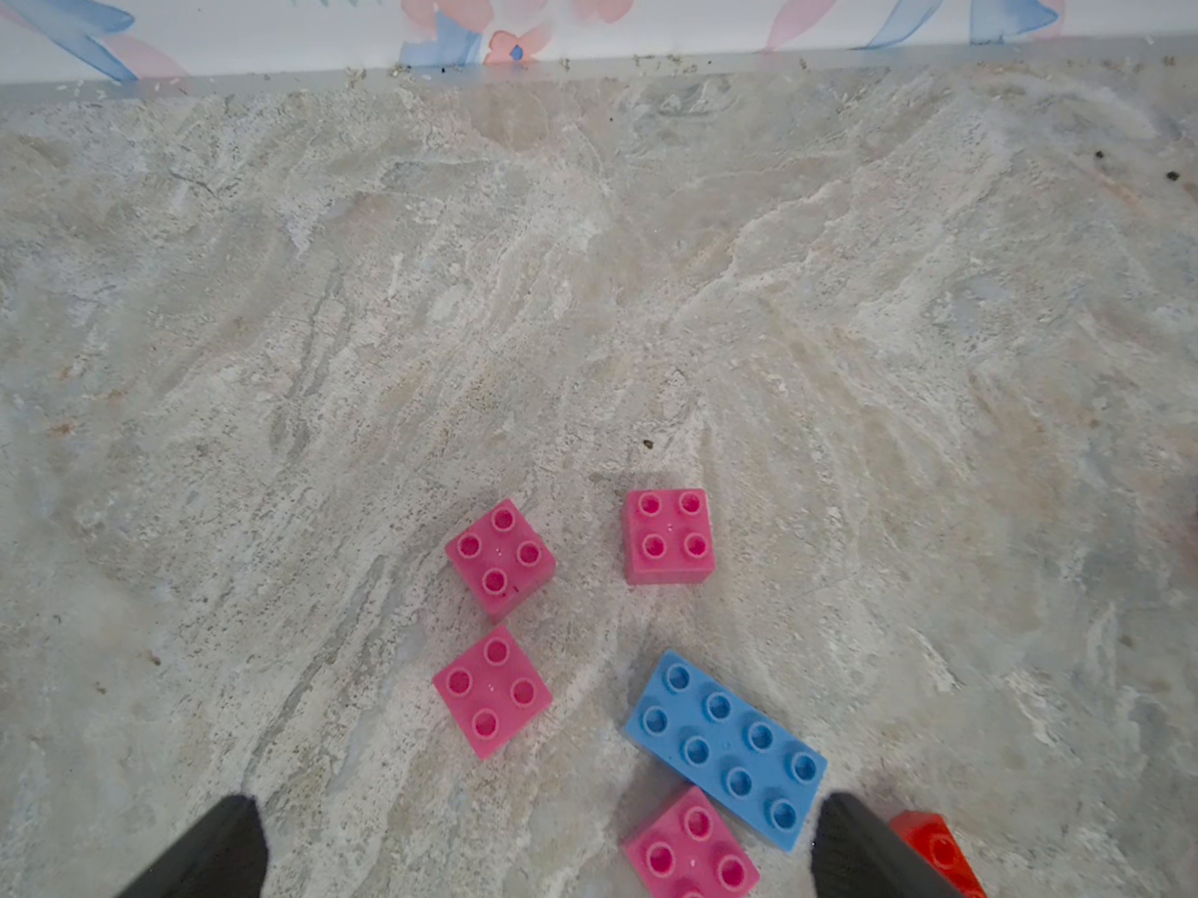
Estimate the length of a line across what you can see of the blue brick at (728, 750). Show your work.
Real size ≈ 3.1 cm
Endpoints: (702, 787), (757, 711)
Size in pixels = √((757 - 702)² + (787 - 711)²) = 94 px
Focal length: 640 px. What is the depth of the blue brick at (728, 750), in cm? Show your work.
Depth = focal length × real size / size in pixels = 640 × 3.1 / 94 = 21.1 cm
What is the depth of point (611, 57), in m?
0.40
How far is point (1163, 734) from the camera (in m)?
0.24
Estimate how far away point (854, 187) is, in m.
0.35
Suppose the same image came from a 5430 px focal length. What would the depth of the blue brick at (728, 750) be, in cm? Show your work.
Depth = focal length × real size / size in pixels = 5430 × 3.1 / 94 = 179.1 cm
